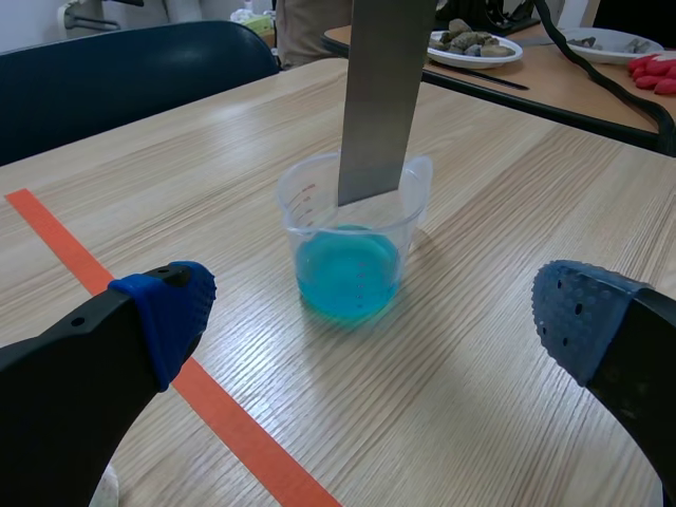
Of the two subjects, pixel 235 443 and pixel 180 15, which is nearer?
pixel 235 443

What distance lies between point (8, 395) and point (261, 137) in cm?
46.7

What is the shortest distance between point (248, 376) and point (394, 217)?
15.5 cm

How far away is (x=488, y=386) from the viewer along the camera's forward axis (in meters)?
0.256

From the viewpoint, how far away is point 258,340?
0.913 feet

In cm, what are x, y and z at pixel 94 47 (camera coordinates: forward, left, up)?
(53.1, 31.9, 27.8)

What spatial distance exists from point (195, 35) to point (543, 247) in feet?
1.834

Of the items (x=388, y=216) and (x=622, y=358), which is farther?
(x=388, y=216)

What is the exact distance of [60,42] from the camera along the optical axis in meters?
0.513

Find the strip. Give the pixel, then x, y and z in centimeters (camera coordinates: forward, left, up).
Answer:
(382, 95), at (21.3, -2.1, 8.5)

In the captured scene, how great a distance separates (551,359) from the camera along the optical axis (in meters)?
0.270

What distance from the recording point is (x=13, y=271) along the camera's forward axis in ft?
1.059

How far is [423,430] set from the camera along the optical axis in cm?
23.5

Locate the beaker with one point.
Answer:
(354, 248)

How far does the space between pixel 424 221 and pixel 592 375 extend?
296 mm

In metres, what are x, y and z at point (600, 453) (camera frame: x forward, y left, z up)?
(0.226, -0.143, -0.106)

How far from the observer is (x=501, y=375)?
0.857ft

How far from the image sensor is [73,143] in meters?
0.478
